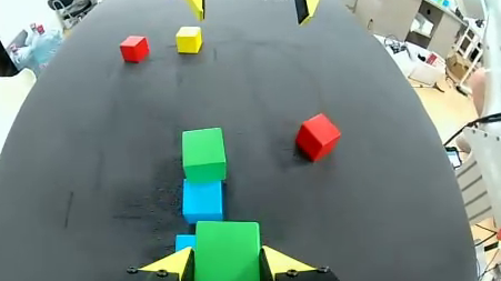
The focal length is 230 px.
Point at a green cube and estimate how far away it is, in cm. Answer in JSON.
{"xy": [228, 256], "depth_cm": 10.0}
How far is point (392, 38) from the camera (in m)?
1.388
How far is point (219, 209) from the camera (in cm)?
17.5
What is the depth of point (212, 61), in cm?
30.8
